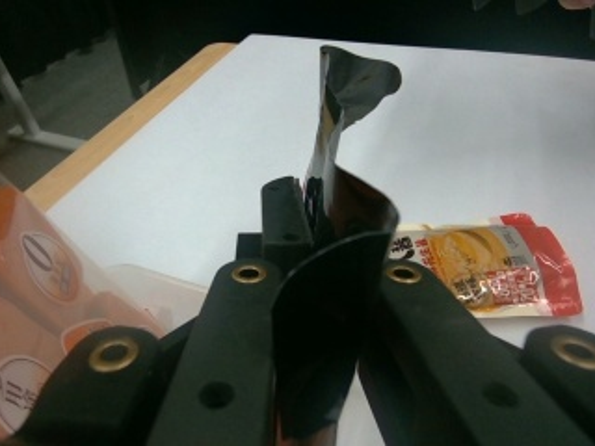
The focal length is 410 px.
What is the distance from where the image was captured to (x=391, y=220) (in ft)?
0.205

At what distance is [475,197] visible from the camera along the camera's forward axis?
35.8cm

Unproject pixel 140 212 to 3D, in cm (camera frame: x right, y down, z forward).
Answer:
(-14.4, -0.9, 36.2)

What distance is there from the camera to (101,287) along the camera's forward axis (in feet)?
0.672

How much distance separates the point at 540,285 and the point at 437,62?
1.238 ft

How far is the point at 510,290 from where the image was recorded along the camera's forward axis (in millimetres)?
272

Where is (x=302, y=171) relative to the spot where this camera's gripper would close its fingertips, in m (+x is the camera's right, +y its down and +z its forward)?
(0.005, -0.045, 0.287)

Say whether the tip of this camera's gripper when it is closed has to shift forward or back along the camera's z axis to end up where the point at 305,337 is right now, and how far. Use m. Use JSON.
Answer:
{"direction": "back", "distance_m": 0.041}

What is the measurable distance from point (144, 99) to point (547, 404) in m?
0.591

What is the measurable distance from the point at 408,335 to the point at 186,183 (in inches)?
14.00

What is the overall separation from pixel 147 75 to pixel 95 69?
934 millimetres

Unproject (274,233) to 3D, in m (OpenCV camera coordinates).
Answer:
(-0.005, 0.002, 0.089)

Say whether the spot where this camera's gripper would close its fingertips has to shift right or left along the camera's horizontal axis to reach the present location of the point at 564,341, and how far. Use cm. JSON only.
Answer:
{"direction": "right", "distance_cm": 4.1}

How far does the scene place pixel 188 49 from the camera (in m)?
1.311

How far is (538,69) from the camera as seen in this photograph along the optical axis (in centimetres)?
51.8

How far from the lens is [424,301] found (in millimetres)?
71

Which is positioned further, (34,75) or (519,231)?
(34,75)

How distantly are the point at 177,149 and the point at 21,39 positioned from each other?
213.1 cm

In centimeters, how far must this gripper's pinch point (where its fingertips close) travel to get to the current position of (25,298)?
10.8

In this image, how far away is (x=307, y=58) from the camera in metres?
0.578

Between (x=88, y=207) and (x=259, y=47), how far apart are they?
0.381 m

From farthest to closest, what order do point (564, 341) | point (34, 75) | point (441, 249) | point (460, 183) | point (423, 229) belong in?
point (34, 75), point (460, 183), point (423, 229), point (441, 249), point (564, 341)

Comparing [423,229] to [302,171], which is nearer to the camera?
[423,229]

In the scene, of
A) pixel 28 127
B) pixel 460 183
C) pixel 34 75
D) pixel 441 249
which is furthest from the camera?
pixel 34 75

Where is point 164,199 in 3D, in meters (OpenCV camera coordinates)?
(-0.125, -0.022, 0.373)

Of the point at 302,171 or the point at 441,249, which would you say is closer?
the point at 441,249

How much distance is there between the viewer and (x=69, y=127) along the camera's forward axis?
1722 mm
